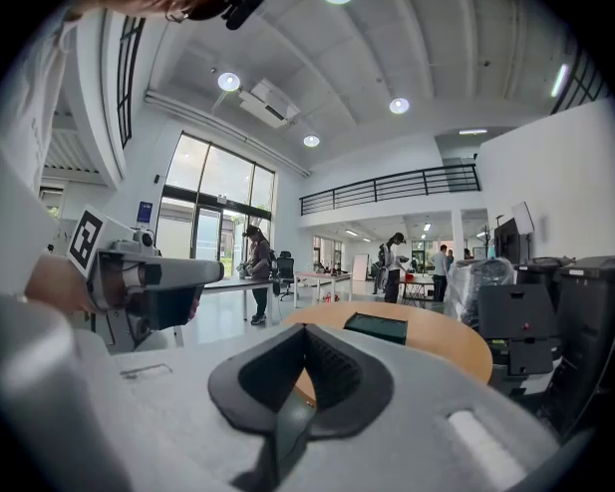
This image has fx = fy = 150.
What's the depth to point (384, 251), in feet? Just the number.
9.1
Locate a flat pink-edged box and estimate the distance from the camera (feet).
not in this picture
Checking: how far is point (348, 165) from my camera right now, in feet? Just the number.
16.0
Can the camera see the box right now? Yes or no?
yes
